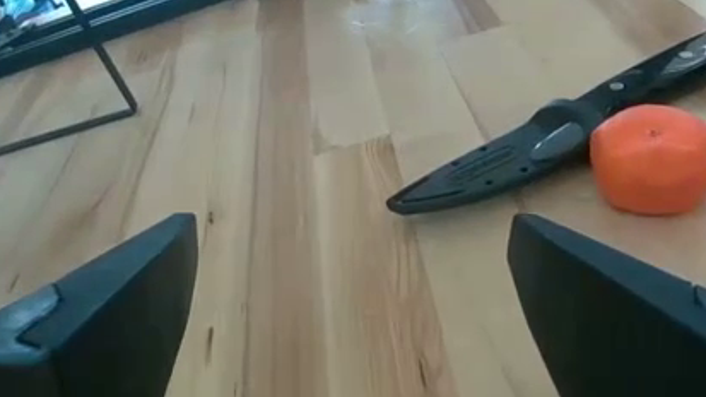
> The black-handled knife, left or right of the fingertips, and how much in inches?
4.1 in to the right
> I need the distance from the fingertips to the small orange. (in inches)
5.5 in
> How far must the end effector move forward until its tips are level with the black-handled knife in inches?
4.8 in
